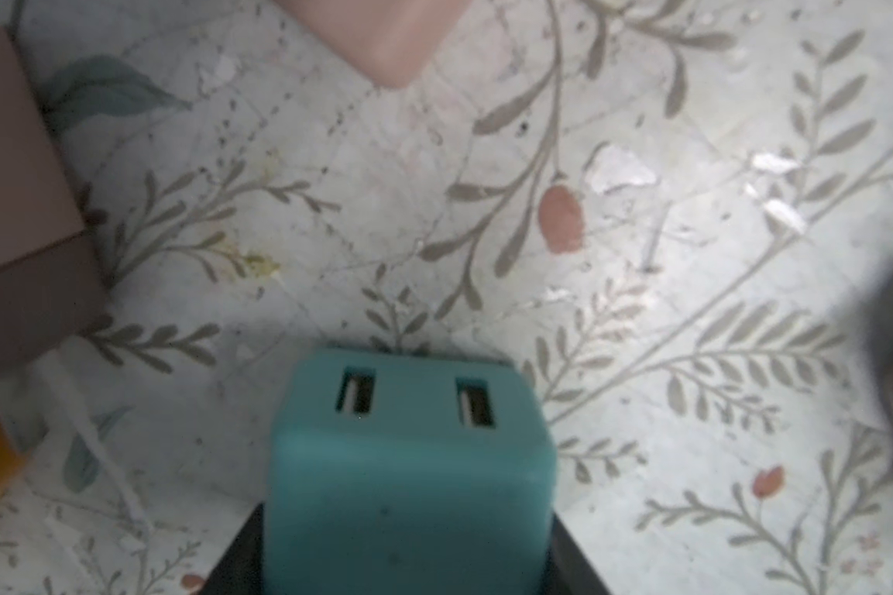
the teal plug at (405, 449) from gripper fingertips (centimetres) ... 3.3
